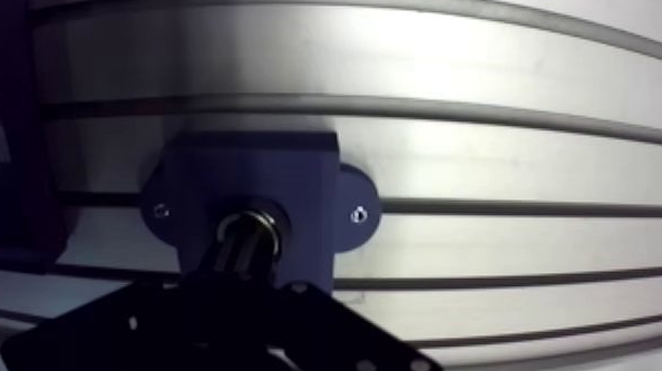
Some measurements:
How far off is the point at (7,142) from the point at (99,60) in metres? Answer in a sentence.
=> Going straight from the point at (99,60) to the point at (7,142) covers 0.074 m.
Let me know the depth of the point at (528,163). [metres] Answer in a sentence.
=> From the lens, the point at (528,163) is about 0.204 m away.
Quick one: the point at (415,119) nearer the lens than the point at (13,275)?
=> Yes.
Out of the point at (76,252) and the point at (193,254), which one is the farther away? Answer in a sentence.
=> Checking the point at (76,252) against the point at (193,254), the farther from the camera turns out to be the point at (76,252).
Estimate the true distance between the point at (76,252) and the point at (193,254). [metres] Answer in a sentence.
=> The distance separating the point at (76,252) and the point at (193,254) is roughly 0.093 m.
For this image, determine the depth of the point at (99,60). [metres] Answer in a sentence.
=> The point at (99,60) is at a depth of 0.174 m.
Tell me the distance between the camera and the point at (7,142). [metres] Answer in a sentence.
=> In this image, the depth of the point at (7,142) is roughly 0.180 m.
